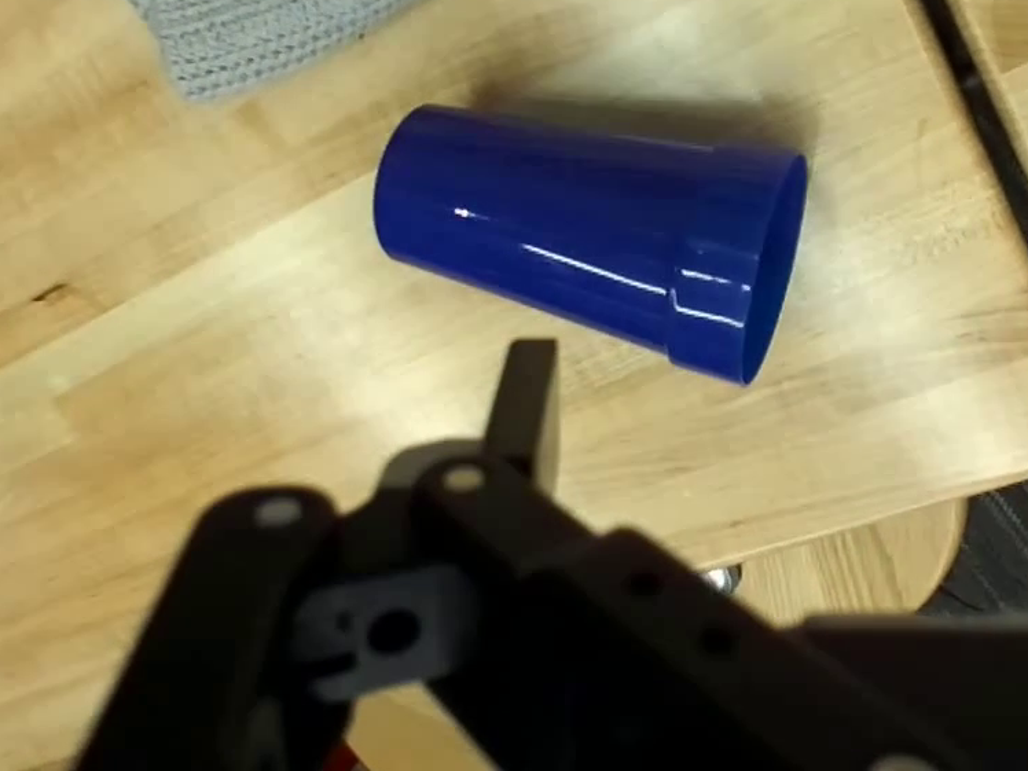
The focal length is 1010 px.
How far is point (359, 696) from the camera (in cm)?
11.3
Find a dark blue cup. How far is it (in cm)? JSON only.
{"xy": [631, 232], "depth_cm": 35.1}
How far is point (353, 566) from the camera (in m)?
0.11
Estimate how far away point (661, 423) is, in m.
0.45
